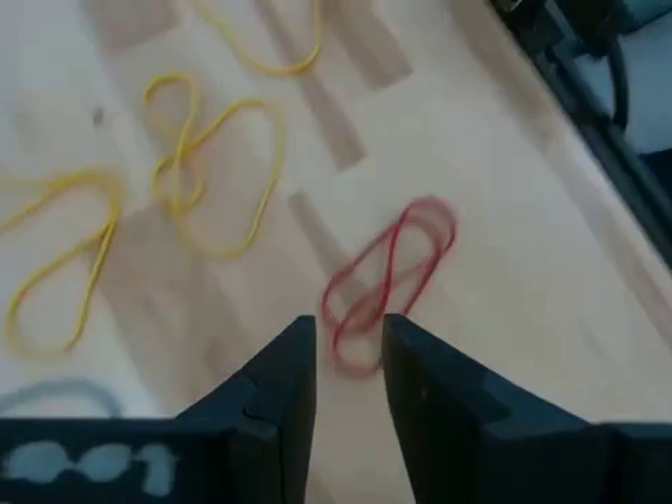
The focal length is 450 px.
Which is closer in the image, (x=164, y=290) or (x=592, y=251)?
(x=164, y=290)

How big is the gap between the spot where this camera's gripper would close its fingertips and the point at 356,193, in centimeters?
11.0

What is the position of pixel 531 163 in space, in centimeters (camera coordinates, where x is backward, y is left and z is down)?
(-22.2, -9.3, -4.3)

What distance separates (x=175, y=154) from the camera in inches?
7.98

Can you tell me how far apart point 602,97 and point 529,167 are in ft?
0.172

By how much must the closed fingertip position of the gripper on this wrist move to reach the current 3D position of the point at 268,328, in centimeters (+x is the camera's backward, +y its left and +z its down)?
(-8.3, 3.4, 1.3)

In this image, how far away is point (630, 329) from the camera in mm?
211

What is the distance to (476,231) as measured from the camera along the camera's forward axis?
212 millimetres

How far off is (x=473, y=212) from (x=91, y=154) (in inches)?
6.95

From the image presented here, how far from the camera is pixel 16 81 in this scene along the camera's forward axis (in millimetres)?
202

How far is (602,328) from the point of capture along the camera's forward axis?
0.210 m

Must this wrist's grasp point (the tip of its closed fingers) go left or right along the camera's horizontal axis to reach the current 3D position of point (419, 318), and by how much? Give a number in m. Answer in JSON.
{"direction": "right", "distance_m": 0.032}

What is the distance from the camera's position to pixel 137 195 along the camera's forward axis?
198 mm

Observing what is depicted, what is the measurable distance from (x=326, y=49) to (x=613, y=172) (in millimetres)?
152

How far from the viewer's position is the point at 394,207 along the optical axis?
210 mm

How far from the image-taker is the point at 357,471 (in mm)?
186

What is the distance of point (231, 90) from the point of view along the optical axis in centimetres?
21.2

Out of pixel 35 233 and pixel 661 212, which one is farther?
pixel 661 212

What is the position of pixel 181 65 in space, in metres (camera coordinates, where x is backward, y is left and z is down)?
(-0.212, 0.074, -0.089)

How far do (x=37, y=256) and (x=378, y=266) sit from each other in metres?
0.149

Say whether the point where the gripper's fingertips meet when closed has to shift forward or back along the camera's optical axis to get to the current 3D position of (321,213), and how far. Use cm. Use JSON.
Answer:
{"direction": "forward", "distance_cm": 9.6}

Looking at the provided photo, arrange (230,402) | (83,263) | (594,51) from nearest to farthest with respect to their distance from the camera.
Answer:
1. (230,402)
2. (83,263)
3. (594,51)

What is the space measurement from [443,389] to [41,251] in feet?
0.616

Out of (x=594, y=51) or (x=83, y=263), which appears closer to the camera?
(x=83, y=263)

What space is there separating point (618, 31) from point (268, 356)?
221 mm

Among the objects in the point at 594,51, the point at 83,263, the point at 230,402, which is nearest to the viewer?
the point at 230,402

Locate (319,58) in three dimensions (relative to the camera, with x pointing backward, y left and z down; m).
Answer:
(-0.221, 0.008, -0.094)
